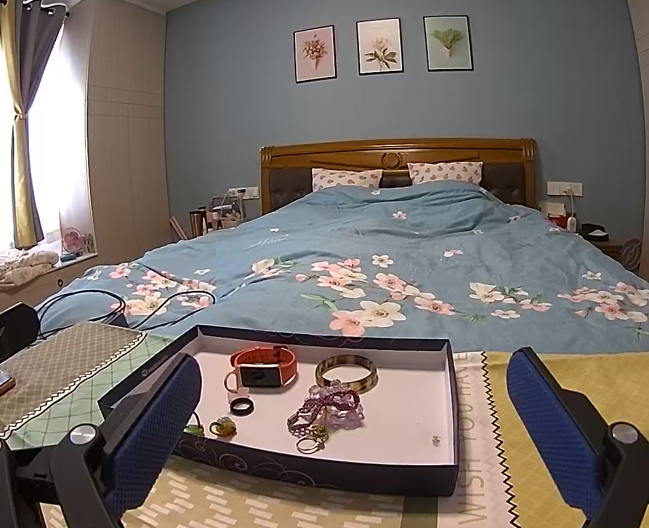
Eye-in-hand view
Query: What's the z-distance of the spot at <233, 344> from the camera in cm?
Result: Approximately 44 centimeters.
Query: What's the z-distance of the spot at <322, 428> from the camera in cm?
Result: Approximately 29 centimeters.
Query: What's the z-distance of the spot at <559, 207> from the camera in cm?
Result: Approximately 208 centimeters.
Query: What's the z-distance of the spot at <45, 225> from the camera in cm?
Result: Approximately 219 centimeters.
Query: What's the z-distance of the spot at <75, 272> from the camera in cm?
Result: Approximately 211 centimeters.
